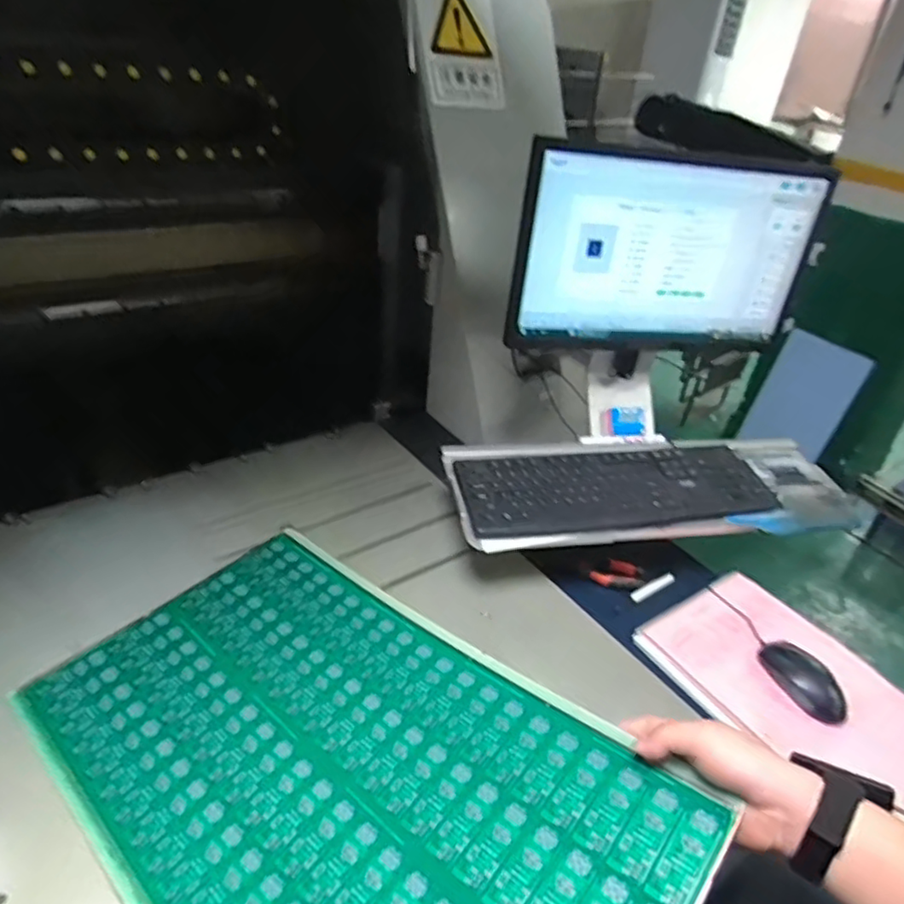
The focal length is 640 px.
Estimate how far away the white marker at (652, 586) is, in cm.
89.4
